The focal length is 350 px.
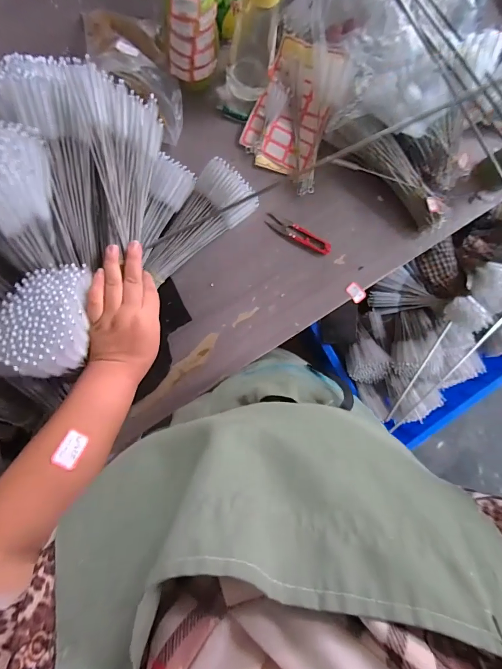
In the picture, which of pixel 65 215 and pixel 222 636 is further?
pixel 65 215

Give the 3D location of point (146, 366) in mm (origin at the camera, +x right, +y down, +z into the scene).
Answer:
(-127, 39, 428)

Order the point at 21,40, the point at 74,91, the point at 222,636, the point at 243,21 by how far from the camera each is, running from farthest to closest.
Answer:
the point at 21,40
the point at 243,21
the point at 74,91
the point at 222,636

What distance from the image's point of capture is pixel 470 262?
759 mm

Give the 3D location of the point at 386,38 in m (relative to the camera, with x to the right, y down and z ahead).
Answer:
(0.212, -0.465, 0.552)

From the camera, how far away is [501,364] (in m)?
0.832

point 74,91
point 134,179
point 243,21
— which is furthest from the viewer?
point 243,21

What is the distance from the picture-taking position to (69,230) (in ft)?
1.305

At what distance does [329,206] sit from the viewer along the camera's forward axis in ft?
1.980

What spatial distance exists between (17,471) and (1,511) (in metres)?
0.034

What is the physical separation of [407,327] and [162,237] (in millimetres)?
543

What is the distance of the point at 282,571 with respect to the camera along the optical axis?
0.144 metres

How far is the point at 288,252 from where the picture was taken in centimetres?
59.7

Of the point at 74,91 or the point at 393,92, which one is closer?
the point at 74,91

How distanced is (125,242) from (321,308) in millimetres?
340

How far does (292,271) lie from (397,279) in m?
0.287

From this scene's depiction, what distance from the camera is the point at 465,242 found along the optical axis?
0.766 m

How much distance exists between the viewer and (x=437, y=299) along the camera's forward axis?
0.769 meters

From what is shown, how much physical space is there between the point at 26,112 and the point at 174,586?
16.92 inches

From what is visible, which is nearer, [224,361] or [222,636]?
[222,636]

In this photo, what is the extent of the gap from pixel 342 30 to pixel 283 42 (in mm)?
98

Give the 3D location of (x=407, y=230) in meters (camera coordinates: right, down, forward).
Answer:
(0.271, -0.182, 0.612)

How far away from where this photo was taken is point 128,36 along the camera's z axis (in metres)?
0.553
